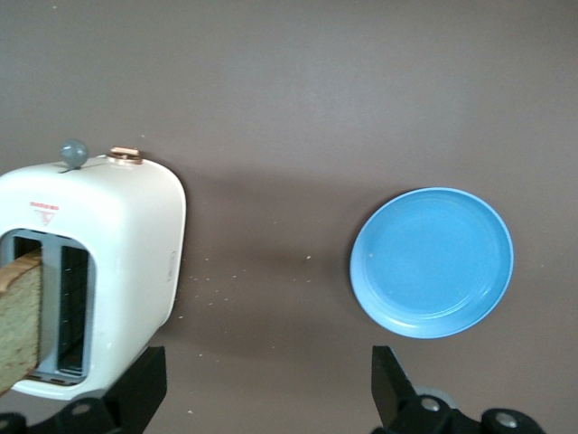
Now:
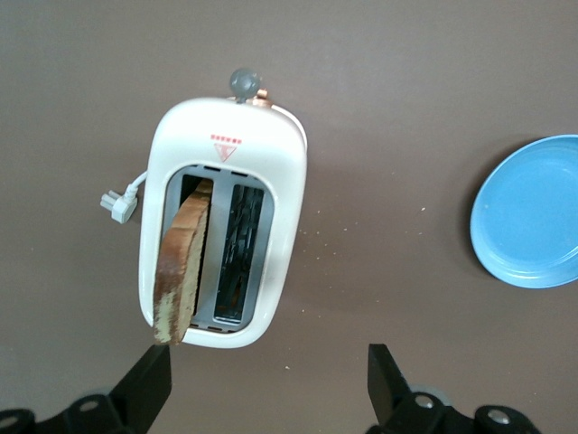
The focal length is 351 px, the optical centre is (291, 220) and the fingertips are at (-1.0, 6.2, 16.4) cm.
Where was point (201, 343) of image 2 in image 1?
[41, 394]
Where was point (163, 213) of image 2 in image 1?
out of view
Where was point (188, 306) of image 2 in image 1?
[12, 362]
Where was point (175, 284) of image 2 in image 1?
out of view
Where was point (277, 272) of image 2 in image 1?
[106, 328]
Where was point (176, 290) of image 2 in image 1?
out of view
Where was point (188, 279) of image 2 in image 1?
[5, 336]
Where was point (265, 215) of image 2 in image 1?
[92, 275]
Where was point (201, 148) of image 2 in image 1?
[23, 214]
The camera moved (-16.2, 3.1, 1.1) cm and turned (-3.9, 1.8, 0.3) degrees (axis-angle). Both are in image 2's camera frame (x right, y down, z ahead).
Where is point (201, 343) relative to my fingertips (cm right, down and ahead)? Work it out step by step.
Match in image 1: (41, 394)
Lens distortion: small
With the camera's turn undone = (41, 394) rotated by (3.9, -1.8, -0.3) degrees = (33, 370)
Parallax in x = 33 - 201 = -168 px
Pixels from centre = 33 - 291 = -258 px
Depth = (focal length · move right - pixels from centre · move ahead) / parallax = (351 · (-16.2) - (-258) · 1.1) / (-168) = (-5686.2 - (-283.8)) / (-168) = -5402.4 / (-168) = 32.2 cm
Right of the camera = (x - centre x) · depth / focal length = (201 - 291) · 32.2 / 351 = -8.3 cm
Down from the camera = (y - centre y) · depth / focal length = (343 - 220) · 32.2 / 351 = 11.3 cm
From the fingertips = (right, down, depth) - fingertips = (-8.3, 11.3, 32.2) - (-1.0, 6.2, 16.4) = (-7.3, 5.1, 15.8) cm
If I closed now, would that point be between the fingertips? no
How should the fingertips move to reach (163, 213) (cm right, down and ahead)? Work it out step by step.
Match in image 1: out of view, so can't triangulate
Estimated depth ≈ 28.3 cm
Right of the camera = (x - centre x) · depth / focal length = (163 - 291) · 28.3 / 351 = -10.3 cm
Down from the camera = (y - centre y) · depth / focal length = (213 - 220) · 28.3 / 351 = -0.6 cm
From the fingertips = (right, down, depth) - fingertips = (-10.3, -0.6, 28.3) - (-1.0, 6.2, 16.4) = (-9.3, -6.8, 11.9) cm
If I closed now, would that point be between the fingertips? no
